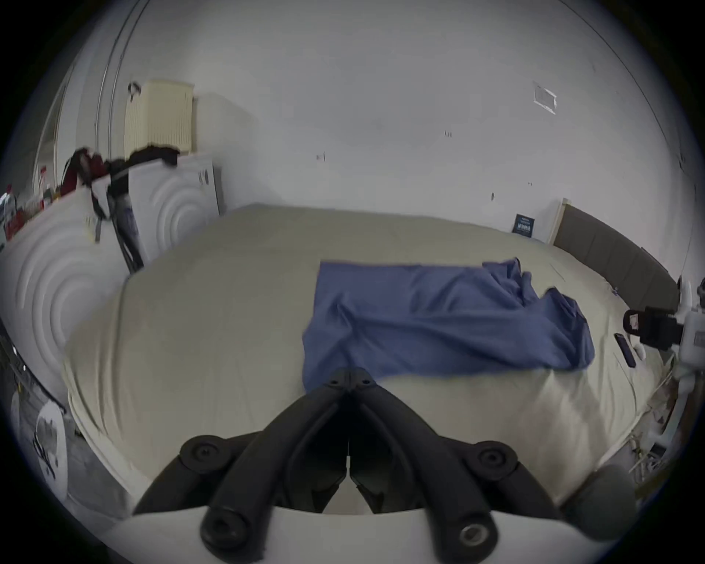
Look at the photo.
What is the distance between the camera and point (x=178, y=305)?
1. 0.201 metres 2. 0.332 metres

2

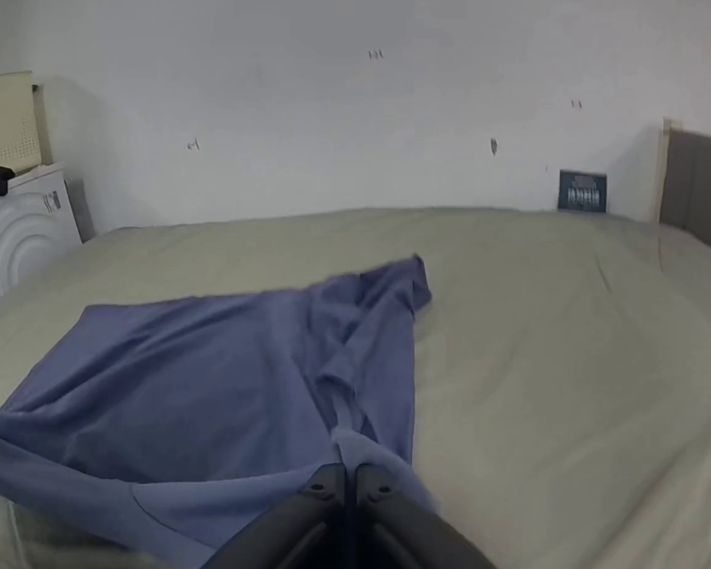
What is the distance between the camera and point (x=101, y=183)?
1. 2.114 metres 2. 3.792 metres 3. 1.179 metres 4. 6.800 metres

3

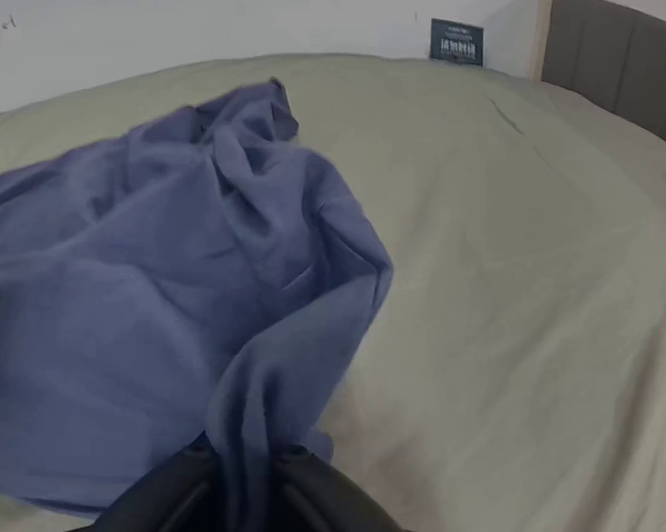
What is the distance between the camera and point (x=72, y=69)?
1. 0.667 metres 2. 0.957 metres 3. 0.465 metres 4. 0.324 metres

1

